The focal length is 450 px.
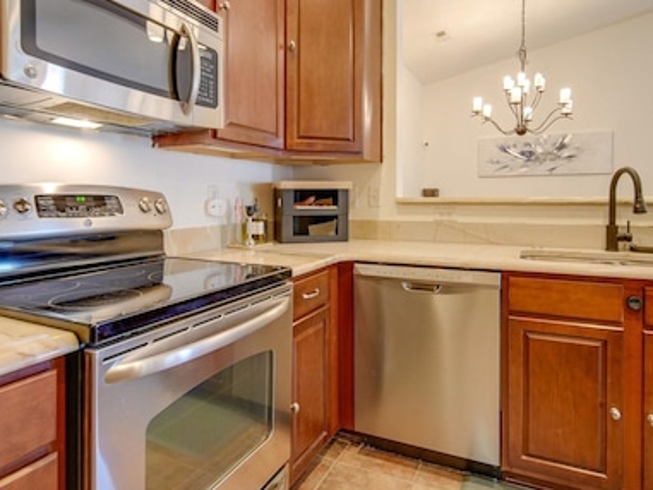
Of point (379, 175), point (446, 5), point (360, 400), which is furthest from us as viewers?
point (446, 5)

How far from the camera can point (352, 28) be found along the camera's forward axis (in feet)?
7.16

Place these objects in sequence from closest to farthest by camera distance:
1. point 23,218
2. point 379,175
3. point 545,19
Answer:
point 23,218 → point 379,175 → point 545,19

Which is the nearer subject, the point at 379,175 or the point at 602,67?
the point at 379,175

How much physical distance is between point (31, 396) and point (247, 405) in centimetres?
67

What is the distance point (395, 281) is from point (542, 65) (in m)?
5.08

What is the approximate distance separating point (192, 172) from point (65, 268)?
73cm

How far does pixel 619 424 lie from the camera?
1615 millimetres

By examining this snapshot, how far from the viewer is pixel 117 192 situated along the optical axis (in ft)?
5.01

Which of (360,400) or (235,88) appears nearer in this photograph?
(235,88)

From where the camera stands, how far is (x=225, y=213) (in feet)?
7.01

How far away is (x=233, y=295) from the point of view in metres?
1.22

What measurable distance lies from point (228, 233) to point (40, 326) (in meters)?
1.30

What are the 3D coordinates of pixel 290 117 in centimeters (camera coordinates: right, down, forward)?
(-17, -61, 206)

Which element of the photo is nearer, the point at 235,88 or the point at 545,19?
the point at 235,88

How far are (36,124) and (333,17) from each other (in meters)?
1.44

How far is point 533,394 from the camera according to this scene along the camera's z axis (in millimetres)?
1734

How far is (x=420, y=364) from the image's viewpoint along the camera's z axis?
6.20 feet

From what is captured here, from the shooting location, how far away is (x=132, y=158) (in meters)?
1.66

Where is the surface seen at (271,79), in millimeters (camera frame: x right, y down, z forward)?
(-245, -740, 1922)

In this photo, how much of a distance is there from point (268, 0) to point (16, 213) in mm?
1321

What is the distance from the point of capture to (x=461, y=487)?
1841mm

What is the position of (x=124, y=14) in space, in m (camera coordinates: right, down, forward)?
(-0.56, -0.64, 1.17)
